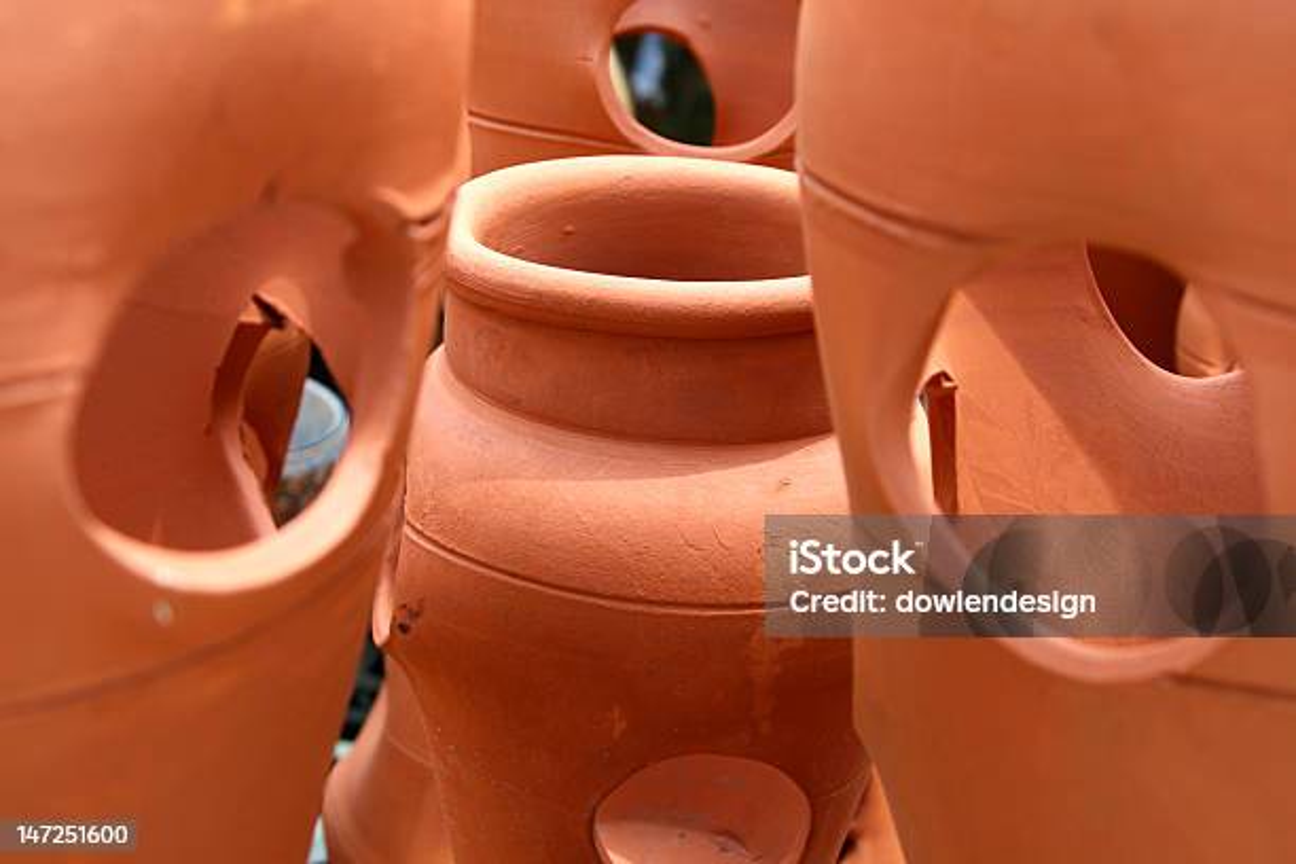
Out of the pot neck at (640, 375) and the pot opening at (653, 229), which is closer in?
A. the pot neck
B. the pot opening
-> A
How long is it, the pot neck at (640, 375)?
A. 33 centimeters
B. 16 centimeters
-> B
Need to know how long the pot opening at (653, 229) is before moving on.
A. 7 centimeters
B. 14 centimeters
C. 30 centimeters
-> B
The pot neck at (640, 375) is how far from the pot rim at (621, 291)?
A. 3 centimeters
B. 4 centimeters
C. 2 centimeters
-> B
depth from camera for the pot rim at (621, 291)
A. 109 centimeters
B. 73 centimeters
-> A
